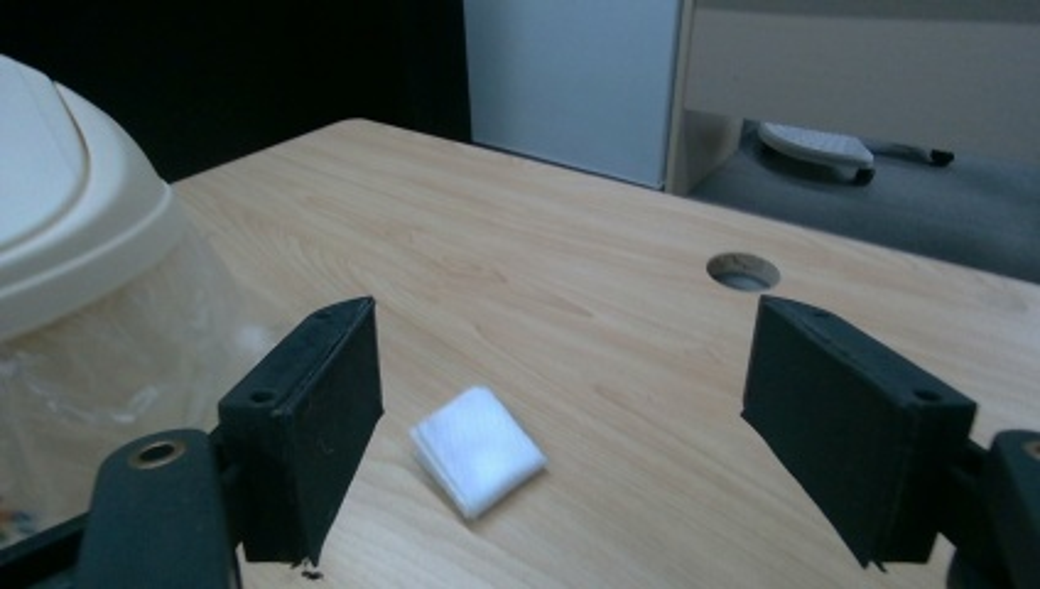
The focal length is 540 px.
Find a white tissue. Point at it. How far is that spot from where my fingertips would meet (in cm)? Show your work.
Where the fingertips would meet: pixel (561, 325), depth ≈ 11.2 cm
White tissue: pixel (481, 457), depth ≈ 24.5 cm
Ahead = object depth − fingertip depth = 24.5 − 11.2 = 13.3 cm
Right of the fingertips ≈ -2.6 cm
Down from the fingertips ≈ 6.9 cm
Straight-line distance = √(ahead² + right² + down²) = √(13.3² + (-2.6)² + 6.9²) = 15.2 cm
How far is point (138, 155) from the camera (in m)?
0.207
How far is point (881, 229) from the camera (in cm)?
153.4
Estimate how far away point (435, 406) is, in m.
0.294
